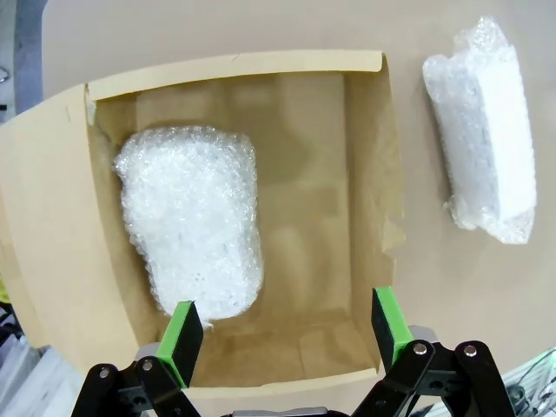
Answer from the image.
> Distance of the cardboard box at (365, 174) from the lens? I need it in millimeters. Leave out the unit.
235
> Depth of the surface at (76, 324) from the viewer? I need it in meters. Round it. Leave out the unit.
0.21
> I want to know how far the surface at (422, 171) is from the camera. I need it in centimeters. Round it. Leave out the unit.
28
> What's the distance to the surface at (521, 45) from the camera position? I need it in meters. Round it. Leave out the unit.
0.25
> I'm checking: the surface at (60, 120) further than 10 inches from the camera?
No.
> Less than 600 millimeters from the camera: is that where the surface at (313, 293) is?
Yes.
